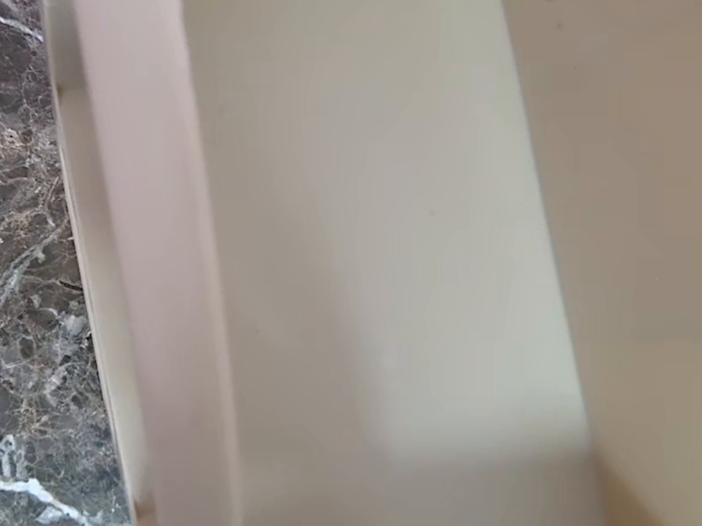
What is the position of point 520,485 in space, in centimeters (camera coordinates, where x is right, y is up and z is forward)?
(3.0, -4.0, 12.7)

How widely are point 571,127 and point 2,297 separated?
0.28 metres

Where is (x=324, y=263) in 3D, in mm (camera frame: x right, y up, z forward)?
(-6, 0, 111)

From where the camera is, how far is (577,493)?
13.2cm

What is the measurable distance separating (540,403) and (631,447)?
1.6 centimetres

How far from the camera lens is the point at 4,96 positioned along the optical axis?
0.28m

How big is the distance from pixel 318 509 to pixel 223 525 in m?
0.06

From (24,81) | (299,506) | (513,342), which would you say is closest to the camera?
(299,506)

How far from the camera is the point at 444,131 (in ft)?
0.41

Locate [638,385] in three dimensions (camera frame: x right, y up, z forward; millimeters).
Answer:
(49, -20, 123)

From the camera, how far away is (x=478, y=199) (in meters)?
0.13

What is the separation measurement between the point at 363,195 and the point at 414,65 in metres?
0.03

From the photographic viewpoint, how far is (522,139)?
13.1 cm

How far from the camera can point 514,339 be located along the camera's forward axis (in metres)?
0.13

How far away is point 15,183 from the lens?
0.937ft

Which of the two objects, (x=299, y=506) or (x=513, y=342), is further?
(x=513, y=342)

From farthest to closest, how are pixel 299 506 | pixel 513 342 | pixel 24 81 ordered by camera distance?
pixel 24 81 > pixel 513 342 > pixel 299 506

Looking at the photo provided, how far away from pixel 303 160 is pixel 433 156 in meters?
0.03

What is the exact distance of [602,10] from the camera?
11.3cm

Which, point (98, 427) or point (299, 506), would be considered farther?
point (98, 427)

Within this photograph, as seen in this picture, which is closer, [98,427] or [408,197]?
[408,197]

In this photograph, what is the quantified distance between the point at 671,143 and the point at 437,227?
0.04m

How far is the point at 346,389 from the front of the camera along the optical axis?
0.11m
